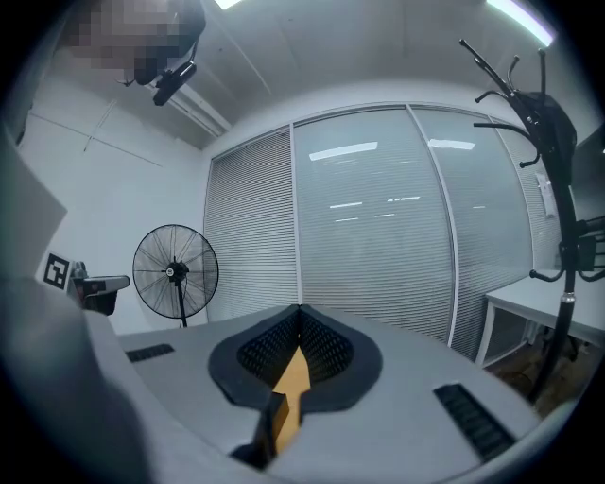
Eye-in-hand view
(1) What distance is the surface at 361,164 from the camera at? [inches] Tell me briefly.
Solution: Measured from the camera, the surface at 361,164 is 36.5in away.
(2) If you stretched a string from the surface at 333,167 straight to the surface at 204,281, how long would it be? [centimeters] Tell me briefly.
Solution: From the surface at 333,167 to the surface at 204,281 it is 136.5cm.
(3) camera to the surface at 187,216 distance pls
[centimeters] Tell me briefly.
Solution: The surface at 187,216 lies at roughly 134.6cm from the camera.
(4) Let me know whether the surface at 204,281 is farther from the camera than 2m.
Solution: no
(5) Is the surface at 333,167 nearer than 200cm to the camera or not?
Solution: yes
